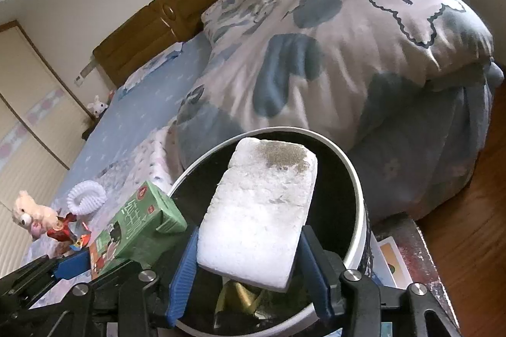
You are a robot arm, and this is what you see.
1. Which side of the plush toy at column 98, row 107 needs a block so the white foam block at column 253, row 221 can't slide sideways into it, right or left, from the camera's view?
right
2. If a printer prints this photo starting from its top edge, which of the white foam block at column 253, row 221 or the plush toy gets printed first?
the plush toy
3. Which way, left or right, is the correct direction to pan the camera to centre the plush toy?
left
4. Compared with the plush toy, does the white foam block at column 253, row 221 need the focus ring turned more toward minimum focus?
yes
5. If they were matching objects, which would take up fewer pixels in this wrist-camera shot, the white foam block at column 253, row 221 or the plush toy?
the plush toy
